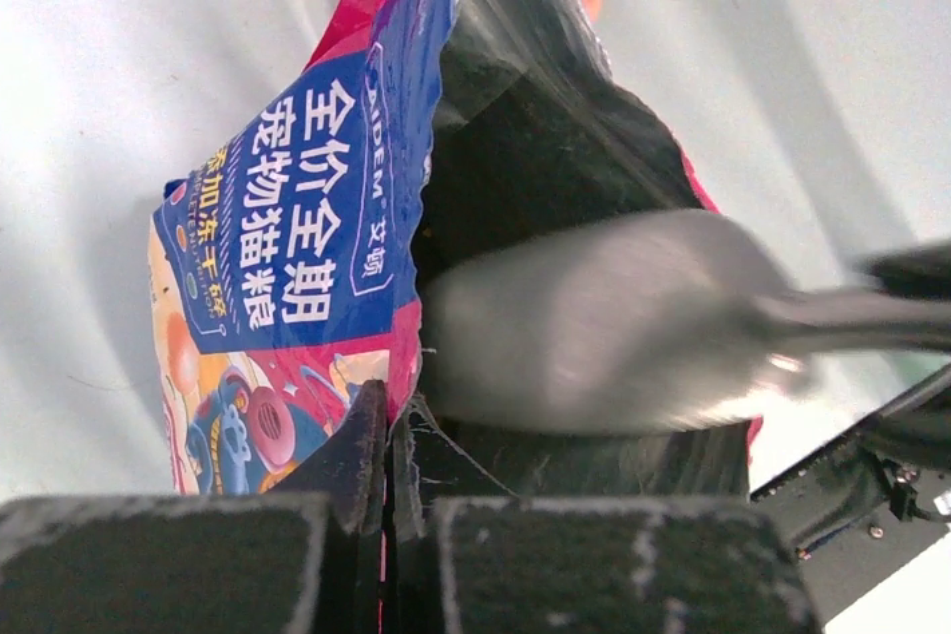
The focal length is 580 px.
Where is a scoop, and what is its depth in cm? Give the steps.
Location: (631, 327)
Endpoints: (677, 210), (701, 429)
Span in the image = sqrt((701 - 677)**2 + (429 - 210)**2) = 220 px
Real span ~ 4.1 cm
Distance = focal length * real span / span in the image = 580 * 4.1 / 220 = 10.8 cm
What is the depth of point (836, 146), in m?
0.520
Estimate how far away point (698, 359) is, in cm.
10.2
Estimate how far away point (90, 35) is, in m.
0.409
